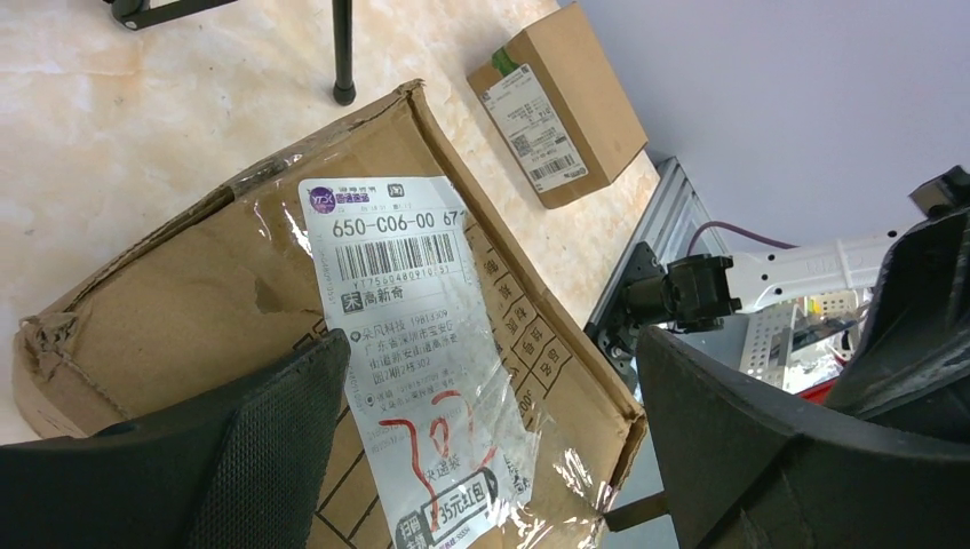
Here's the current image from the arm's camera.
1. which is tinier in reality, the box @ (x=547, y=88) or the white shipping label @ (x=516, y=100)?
white shipping label
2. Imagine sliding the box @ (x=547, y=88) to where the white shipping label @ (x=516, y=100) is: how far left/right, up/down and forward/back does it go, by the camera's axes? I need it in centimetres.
3.0 to the left; 0.2 down; 2.6 forward
